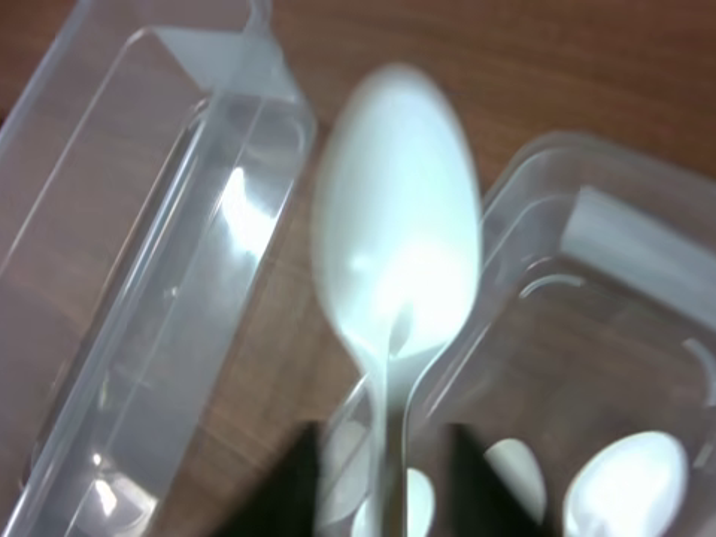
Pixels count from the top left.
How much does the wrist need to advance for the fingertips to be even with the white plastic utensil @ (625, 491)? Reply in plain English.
It's 0.076 m.
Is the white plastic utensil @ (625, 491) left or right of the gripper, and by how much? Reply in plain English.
0.103 m to the right, roughly.
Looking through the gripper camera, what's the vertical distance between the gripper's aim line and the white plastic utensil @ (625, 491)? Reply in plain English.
The white plastic utensil @ (625, 491) is 0.102 m down.
